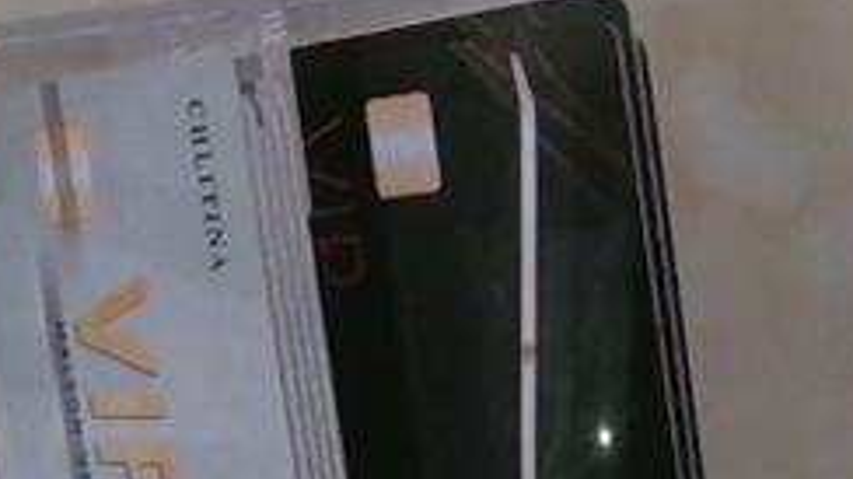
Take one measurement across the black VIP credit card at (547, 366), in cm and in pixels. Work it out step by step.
Actual size: about 3.7 cm
Endpoints: (338, 396), (684, 347)
Size in pixels = sqrt((684 - 338)^2 + (396 - 347)^2) = 349 px
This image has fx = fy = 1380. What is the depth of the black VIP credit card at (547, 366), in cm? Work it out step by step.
Distance from the camera = focal length * actual size / size in pixels = 1380 * 3.7 / 349 = 14.6 cm
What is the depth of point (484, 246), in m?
0.14
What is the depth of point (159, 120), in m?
0.14
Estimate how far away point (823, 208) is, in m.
0.22
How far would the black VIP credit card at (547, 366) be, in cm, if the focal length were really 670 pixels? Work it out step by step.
Distance from the camera = focal length * actual size / size in pixels = 670 * 3.7 / 349 = 7.1 cm
